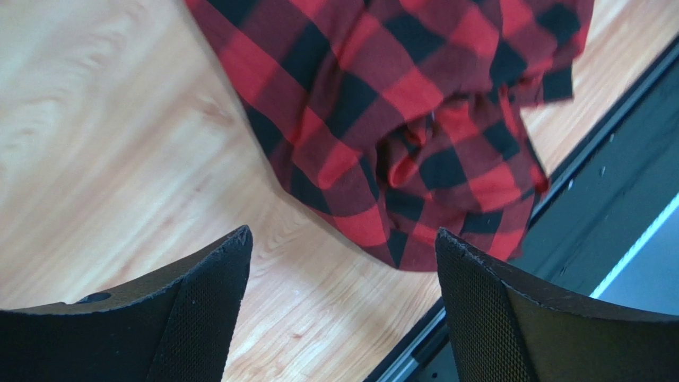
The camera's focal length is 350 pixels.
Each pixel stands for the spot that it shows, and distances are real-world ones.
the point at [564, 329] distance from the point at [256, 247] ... 28.4 cm
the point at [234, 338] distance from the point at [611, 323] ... 33.0 cm
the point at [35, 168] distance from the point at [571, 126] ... 50.9 cm
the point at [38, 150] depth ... 27.5 cm
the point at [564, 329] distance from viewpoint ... 6.2 cm
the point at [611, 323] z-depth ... 5.2 cm
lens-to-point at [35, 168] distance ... 27.6 cm
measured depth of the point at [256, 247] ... 31.8 cm
